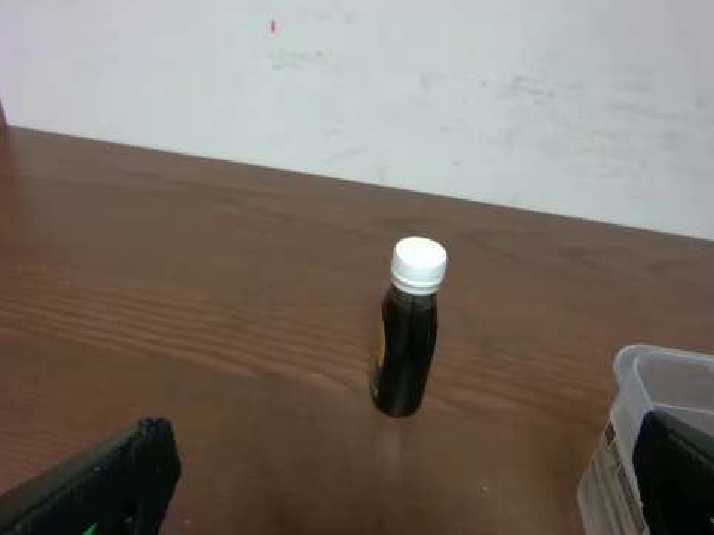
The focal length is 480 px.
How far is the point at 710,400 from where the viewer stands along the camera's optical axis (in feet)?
0.759

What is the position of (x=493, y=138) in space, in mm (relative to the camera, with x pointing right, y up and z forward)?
(163, 153, 564)

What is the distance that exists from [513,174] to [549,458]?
382 millimetres

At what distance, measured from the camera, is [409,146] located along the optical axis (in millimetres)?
587

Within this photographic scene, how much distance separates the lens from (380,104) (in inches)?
22.39

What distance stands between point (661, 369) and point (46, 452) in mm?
322

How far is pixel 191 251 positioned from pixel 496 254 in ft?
0.985

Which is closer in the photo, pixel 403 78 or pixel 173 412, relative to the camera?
pixel 173 412

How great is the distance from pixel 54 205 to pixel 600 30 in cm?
58.8

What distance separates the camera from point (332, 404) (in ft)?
1.029

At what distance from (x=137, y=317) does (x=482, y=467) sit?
266 millimetres

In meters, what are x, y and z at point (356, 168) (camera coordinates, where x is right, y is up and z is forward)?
(0.001, 0.125, 0.616)

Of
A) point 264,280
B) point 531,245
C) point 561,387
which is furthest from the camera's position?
point 531,245

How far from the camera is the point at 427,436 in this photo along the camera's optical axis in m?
0.297

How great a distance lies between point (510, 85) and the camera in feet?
1.738

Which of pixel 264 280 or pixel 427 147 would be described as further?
pixel 427 147

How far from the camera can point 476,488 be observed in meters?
0.269

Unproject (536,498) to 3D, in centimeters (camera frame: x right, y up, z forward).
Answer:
(10.2, -13.1, 26.4)

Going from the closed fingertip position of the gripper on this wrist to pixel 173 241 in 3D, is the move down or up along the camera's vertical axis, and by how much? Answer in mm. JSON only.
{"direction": "up", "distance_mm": 58}

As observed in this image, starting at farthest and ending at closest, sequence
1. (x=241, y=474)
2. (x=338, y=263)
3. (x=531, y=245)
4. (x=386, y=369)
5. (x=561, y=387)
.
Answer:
(x=531, y=245) → (x=338, y=263) → (x=561, y=387) → (x=386, y=369) → (x=241, y=474)

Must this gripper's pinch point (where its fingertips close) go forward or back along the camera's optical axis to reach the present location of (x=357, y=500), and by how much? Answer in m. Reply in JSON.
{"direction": "forward", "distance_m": 0.164}

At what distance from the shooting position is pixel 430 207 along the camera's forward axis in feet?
1.908

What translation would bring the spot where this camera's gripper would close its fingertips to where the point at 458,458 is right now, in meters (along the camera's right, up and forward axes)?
(0.055, -0.080, 0.189)

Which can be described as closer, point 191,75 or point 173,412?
point 173,412

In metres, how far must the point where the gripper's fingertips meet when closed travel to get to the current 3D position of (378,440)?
0.210

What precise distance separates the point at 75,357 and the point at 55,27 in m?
0.463

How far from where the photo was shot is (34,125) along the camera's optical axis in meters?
0.668
